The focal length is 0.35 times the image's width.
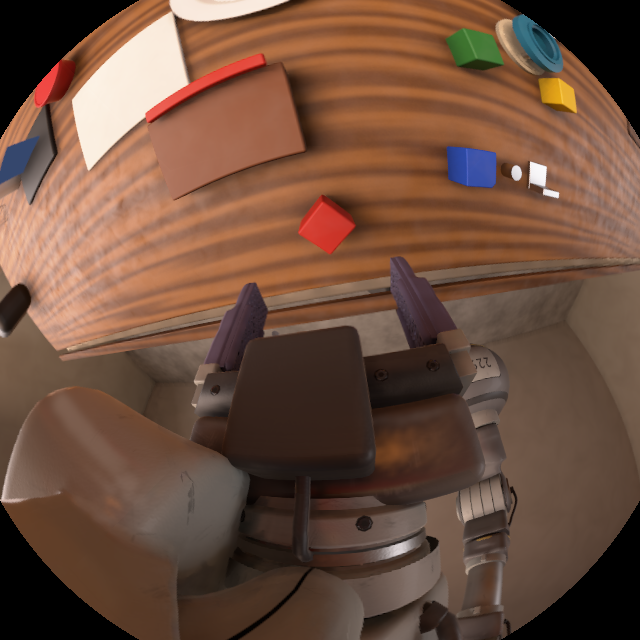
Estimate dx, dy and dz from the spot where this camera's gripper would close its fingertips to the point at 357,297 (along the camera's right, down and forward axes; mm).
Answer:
(59, -12, 204)

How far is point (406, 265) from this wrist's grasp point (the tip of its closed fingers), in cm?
5.9

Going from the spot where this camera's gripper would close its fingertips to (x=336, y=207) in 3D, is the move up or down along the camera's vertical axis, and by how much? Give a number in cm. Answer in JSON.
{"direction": "up", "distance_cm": 11.0}

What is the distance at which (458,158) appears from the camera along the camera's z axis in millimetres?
183

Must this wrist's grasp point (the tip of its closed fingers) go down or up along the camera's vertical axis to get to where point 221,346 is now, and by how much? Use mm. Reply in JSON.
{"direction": "down", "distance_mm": 39}

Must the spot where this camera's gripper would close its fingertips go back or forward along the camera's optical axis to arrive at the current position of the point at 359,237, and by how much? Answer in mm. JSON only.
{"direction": "forward", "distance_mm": 142}

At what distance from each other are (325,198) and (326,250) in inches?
2.58

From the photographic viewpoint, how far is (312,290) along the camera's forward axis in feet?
1.382

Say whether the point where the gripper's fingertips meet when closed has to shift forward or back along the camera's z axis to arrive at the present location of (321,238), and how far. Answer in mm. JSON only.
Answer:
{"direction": "forward", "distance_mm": 93}

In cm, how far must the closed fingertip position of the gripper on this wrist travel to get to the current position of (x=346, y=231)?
12.0

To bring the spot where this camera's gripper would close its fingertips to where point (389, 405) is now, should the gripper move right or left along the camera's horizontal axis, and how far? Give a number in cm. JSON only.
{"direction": "right", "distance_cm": 1.7}

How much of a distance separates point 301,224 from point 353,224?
0.212 feet

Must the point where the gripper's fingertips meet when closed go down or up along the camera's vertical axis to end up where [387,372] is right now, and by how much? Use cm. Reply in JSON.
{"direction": "down", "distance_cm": 4.2}

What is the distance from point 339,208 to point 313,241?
5.5 cm

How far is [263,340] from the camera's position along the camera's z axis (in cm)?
5.8

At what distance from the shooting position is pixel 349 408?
4.0 cm

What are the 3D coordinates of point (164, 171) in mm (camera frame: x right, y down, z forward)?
(-194, -185, 184)

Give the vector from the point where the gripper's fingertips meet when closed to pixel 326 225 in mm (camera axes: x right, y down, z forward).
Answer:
(4, -83, 82)

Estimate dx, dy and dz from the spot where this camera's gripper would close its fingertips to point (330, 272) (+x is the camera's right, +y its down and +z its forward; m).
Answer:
(0.013, -0.049, 0.182)

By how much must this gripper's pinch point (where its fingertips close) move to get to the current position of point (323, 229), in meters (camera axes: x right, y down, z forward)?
(0.001, -0.080, 0.086)
